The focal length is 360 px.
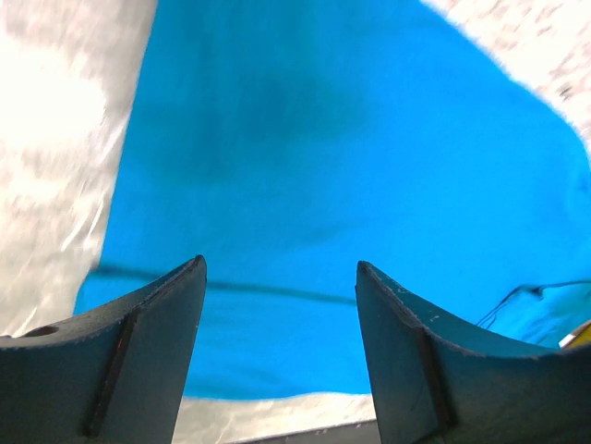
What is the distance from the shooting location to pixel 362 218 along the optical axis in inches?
9.93

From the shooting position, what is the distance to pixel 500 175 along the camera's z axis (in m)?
0.274

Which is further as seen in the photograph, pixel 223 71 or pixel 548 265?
pixel 548 265

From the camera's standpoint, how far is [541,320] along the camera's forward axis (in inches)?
18.12

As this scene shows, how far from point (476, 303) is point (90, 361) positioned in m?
0.394

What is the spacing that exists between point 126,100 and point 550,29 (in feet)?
0.795

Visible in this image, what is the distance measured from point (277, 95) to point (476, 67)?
12.3 centimetres

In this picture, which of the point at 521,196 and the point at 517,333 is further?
the point at 517,333

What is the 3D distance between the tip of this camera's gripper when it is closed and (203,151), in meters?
0.078

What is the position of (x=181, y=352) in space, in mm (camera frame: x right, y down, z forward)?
(-37, 43, 120)

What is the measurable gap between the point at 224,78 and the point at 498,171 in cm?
21.5

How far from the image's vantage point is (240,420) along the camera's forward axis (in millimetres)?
362

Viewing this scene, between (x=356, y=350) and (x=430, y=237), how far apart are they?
0.139m

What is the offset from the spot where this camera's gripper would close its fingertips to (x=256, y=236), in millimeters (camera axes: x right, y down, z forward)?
(-18, -10, 81)

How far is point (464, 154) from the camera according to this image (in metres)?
0.249

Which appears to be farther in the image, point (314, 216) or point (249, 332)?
point (249, 332)

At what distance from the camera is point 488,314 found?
1.332 ft

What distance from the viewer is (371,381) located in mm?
121

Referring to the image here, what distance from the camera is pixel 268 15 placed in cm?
16.0

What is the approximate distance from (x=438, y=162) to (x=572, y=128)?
121 millimetres

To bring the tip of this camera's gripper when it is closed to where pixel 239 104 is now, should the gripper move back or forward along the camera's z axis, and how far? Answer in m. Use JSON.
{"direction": "forward", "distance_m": 0.030}

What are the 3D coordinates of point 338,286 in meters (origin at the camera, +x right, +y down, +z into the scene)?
(0.035, 0.049, 0.287)

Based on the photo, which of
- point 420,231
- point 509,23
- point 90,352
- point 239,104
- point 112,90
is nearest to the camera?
point 90,352

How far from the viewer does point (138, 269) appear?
21.5 cm

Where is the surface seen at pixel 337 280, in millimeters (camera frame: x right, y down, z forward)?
(34, 44, 282)

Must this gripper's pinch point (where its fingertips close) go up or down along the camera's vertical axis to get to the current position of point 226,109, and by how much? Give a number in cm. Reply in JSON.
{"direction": "up", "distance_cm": 7.4}

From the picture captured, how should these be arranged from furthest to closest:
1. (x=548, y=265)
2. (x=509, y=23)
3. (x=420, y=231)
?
1. (x=548, y=265)
2. (x=420, y=231)
3. (x=509, y=23)
